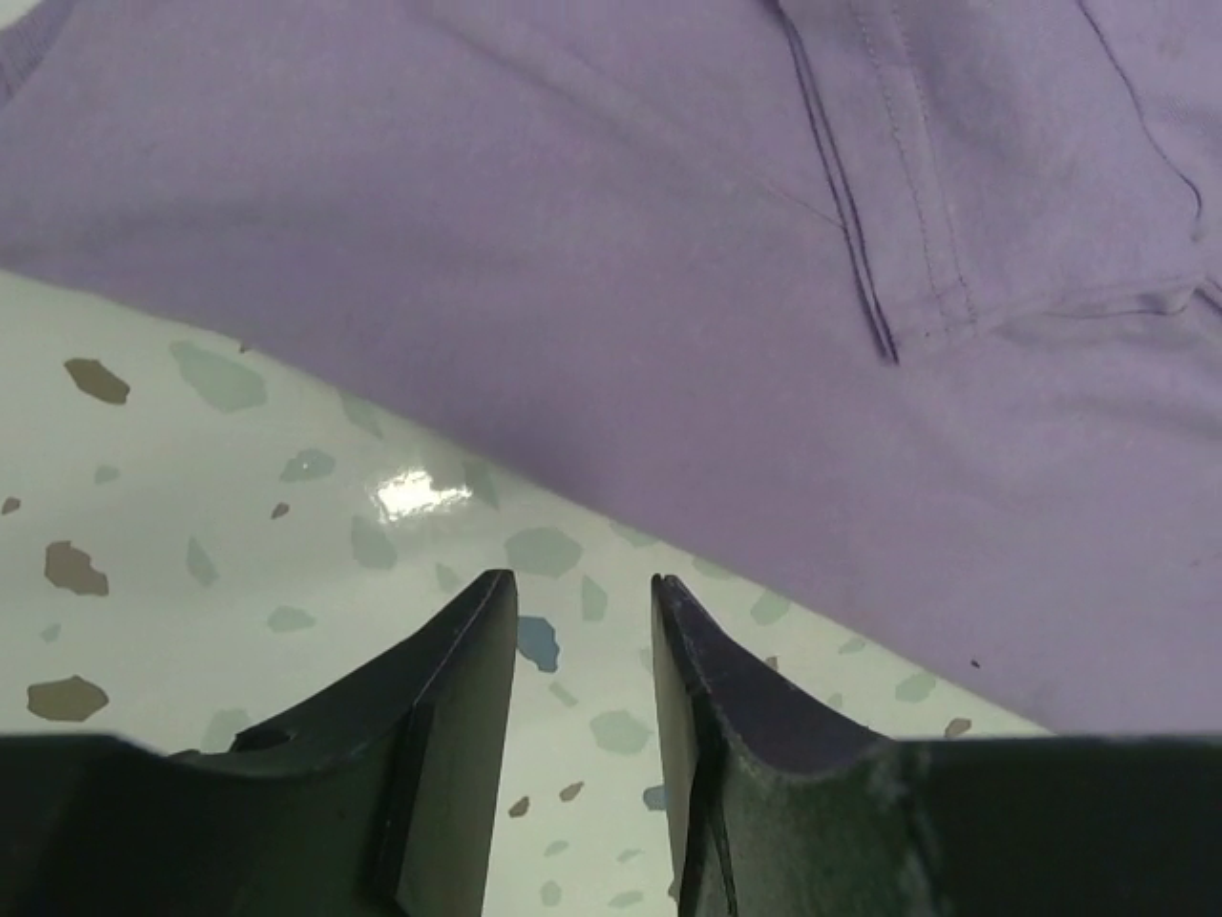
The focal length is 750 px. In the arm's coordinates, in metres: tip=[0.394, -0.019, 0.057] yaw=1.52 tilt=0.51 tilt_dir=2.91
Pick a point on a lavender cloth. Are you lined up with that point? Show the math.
Lavender cloth: pixel (825, 287)
Going straight down, the gripper lands at: (570, 495)
Error right in the image ≈ 0.063 m
Error up in the image ≈ 0.053 m
Image right, in the arm's axes = (cos(yaw), sin(yaw)) = (cos(1.52), sin(1.52)) = (0.051, 0.999)
Image up, in the arm's axes = (-sin(yaw), cos(yaw)) = (-0.999, 0.051)
Move = error right × image right + error up × image up = 0.063 × (0.051, 0.999) + 0.053 × (-0.999, 0.051) = (-0.050, 0.066) m
New position = tip + move = (0.394, -0.019) + (-0.050, 0.066) = (0.344, 0.047) m
Length of the move = √((-0.050)² + 0.066²) = 0.083 m
Lined up (within 0.02 m)? 0.083 ≥ 0.02, so no
